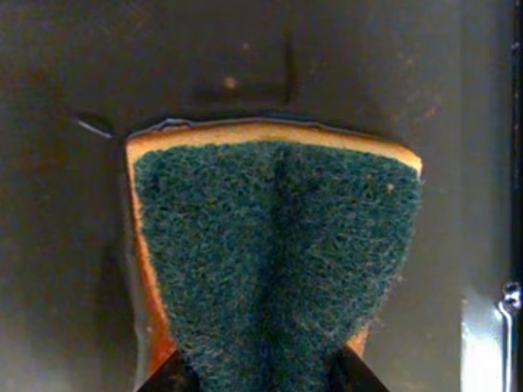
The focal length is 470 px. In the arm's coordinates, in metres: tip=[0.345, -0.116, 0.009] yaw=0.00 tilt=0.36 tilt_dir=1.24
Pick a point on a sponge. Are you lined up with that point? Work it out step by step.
Sponge: at (275, 261)
Going straight down, the gripper lands at: (259, 368)
Gap right in the image ≈ 0.002 m
Gap up in the image ≈ 0.024 m
Image right, in the arm's axes = (cos(yaw), sin(yaw)) = (cos(0.00), sin(0.00)) = (1.000, 0.000)
Image up, in the arm's axes = (-sin(yaw), cos(yaw)) = (0.000, 1.000)
Move = gap right × image right + gap up × image up = 0.002 × (1.000, 0.000) + 0.024 × (0.000, 1.000) = (0.002, 0.024) m
New position = tip + move = (0.345, -0.116) + (0.002, 0.024) = (0.347, -0.092) m
Distance to move = √(0.002² + 0.024²) = 0.024 m
Lined up (within 0.02 m)? 0.024 ≥ 0.02, so no
